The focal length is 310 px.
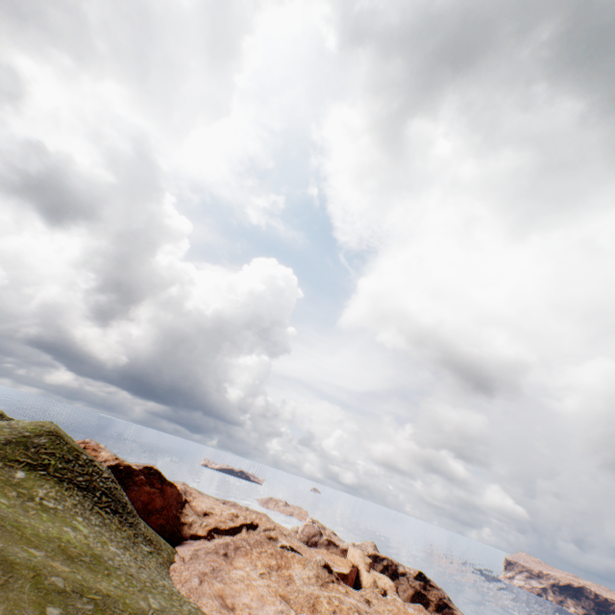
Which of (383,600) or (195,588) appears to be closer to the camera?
(195,588)

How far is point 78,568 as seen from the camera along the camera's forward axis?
2042 centimetres

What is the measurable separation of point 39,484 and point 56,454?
5.23m

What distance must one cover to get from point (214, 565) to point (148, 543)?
8.98 meters

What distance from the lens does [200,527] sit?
2338 inches

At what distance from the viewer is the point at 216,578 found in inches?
1393

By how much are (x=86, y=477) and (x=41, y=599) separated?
24349mm

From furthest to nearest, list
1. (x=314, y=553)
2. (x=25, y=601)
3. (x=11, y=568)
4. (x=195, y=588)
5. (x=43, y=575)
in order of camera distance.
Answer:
(x=314, y=553) → (x=195, y=588) → (x=43, y=575) → (x=11, y=568) → (x=25, y=601)

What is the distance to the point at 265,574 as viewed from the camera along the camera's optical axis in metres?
45.8

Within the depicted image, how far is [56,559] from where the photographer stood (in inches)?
781

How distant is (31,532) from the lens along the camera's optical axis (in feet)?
70.9

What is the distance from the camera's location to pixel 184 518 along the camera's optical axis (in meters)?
58.1

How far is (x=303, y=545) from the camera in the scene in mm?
76750

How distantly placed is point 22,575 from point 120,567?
1196 cm

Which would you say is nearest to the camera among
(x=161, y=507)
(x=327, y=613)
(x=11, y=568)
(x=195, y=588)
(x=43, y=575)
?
(x=11, y=568)

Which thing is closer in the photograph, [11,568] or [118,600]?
[11,568]

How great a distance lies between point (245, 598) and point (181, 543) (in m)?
23.9

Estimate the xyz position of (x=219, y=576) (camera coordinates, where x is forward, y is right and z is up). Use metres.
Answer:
(36.47, -10.43, -31.85)

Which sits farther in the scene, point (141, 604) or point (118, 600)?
point (141, 604)

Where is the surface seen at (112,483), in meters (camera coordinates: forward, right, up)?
(38.75, -24.52, -22.22)

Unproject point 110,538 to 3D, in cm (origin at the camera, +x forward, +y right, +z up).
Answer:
(3041, -1953, -2285)

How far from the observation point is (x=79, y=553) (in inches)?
900

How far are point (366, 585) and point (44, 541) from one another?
238 ft
